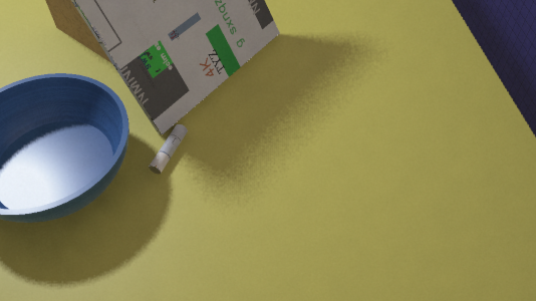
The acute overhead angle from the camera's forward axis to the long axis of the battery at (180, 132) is 24 deg.
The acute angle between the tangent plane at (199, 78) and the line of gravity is 31 deg.
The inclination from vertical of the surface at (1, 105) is 16 deg.
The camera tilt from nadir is 36 deg.
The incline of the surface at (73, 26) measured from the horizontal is 90 deg.
